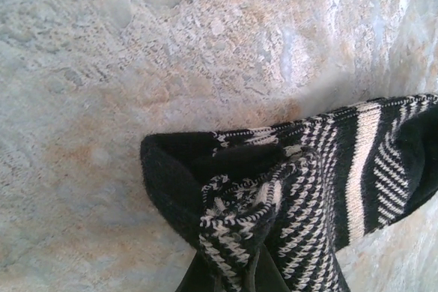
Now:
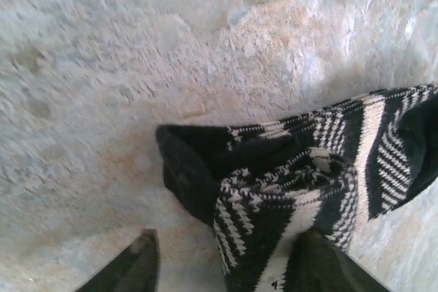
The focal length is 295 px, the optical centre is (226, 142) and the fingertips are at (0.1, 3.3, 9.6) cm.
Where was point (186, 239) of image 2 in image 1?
[157, 240]
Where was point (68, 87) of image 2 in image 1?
[0, 71]
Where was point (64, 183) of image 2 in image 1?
[6, 180]
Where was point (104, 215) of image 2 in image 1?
[58, 216]
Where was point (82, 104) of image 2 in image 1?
[19, 90]
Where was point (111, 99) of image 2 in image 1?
[55, 85]
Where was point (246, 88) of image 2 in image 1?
[217, 71]
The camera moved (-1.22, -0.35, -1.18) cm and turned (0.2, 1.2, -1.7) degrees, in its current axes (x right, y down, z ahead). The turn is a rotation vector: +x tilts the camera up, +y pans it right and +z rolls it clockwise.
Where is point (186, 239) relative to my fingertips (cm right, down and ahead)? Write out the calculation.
Match in image 1: (157, 240)
Lens distortion: small
Corrected for the turn = (157, 240) rotated by (-0.2, -1.2, 1.7) degrees = (147, 239)
Disparity in x = 147 - 186 = -39 px
Pixels from centre = 147 - 226 = -79 px
Depth = (focal length * move right - pixels from centre * move ahead) / disparity = (295 * (-1.22) - (-79) * (-1.18)) / (-39) = (-359.9 - 93.22) / (-39) = -453.12 / (-39) = 11.6 cm
Right of the camera = (x - centre x) * depth / focal length = (186 - 226) * 11.6 / 295 = -1.6 cm
Down from the camera = (y - centre y) * depth / focal length = (239 - 142) * 11.6 / 295 = 3.8 cm
Offset = (right, down, depth) - fingertips = (-1.6, 3.8, 11.6) - (0.1, 3.3, 9.6) = (-1.7, 0.5, 2.0) cm
Would closing now pinch that exact spot? no
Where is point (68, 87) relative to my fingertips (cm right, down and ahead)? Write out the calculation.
Match in image 1: (0, 71)
Lens distortion: small
Corrected for the turn = (0, 71) rotated by (-0.2, -1.2, 1.7) degrees = (-8, 64)
Disparity in x = -8 - 68 = -76 px
Pixels from centre = -8 - 226 = -234 px
Depth = (focal length * move right - pixels from centre * move ahead) / disparity = (295 * (-1.22) - (-234) * (-1.18)) / (-76) = (-359.9 - 276.12) / (-76) = -636.02 / (-76) = 8.4 cm
Right of the camera = (x - centre x) * depth / focal length = (68 - 226) * 8.4 / 295 = -4.5 cm
Down from the camera = (y - centre y) * depth / focal length = (87 - 142) * 8.4 / 295 = -1.6 cm
Offset = (right, down, depth) - fingertips = (-4.5, -1.6, 8.4) - (0.1, 3.3, 9.6) = (-4.6, -4.9, -1.2) cm
Would closing now pinch that exact spot? no
